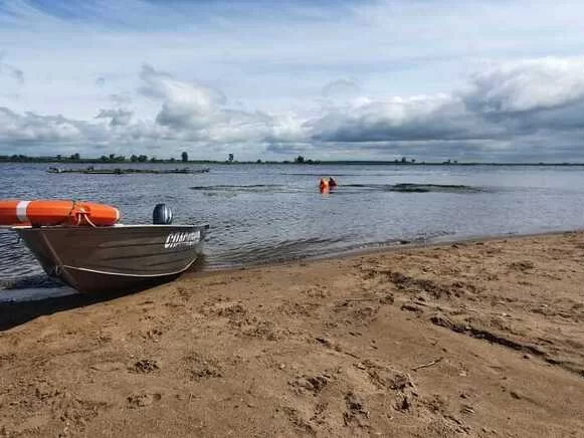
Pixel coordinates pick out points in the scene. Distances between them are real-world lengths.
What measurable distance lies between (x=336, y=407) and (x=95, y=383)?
2094 millimetres

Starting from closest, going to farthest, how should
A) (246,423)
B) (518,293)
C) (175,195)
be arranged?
1. (246,423)
2. (518,293)
3. (175,195)

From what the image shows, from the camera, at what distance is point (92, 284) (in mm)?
7221

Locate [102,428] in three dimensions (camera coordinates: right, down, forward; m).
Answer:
(-1.38, 1.53, 3.42)

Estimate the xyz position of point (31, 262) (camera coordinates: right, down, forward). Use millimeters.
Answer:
(-5801, 976, 10399)

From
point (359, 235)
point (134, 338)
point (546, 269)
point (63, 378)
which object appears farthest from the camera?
point (359, 235)

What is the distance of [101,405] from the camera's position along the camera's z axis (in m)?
3.73

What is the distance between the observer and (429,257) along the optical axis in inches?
395

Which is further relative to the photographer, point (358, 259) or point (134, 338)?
point (358, 259)

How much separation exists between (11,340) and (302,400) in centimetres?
368

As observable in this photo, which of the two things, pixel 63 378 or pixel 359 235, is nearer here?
pixel 63 378

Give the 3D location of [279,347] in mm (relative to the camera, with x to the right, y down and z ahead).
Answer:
(-126, 1318, 4917)

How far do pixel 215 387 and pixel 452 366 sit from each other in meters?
2.18

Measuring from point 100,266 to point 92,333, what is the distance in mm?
1645

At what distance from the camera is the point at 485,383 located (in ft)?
13.7

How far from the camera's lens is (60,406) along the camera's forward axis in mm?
3704

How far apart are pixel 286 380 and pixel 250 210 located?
18683 mm

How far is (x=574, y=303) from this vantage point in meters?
6.31

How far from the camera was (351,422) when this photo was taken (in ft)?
11.6

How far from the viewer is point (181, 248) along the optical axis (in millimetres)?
8926

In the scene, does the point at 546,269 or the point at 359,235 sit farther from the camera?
the point at 359,235

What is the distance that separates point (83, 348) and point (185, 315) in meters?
1.42

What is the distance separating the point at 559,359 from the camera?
4.59 meters
